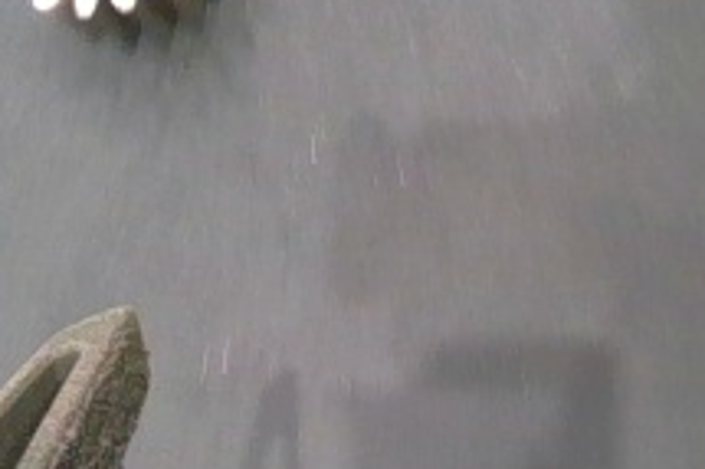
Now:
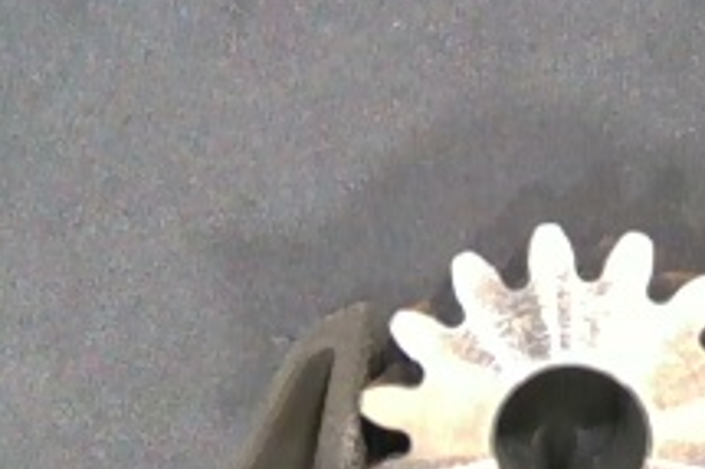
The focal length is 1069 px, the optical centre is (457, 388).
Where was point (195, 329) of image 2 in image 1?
out of view
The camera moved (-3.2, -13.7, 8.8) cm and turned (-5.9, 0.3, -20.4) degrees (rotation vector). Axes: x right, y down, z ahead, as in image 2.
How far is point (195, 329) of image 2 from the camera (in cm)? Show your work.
Same point in image 1: out of view, so can't triangulate
Estimated depth ≈ 12.9 cm
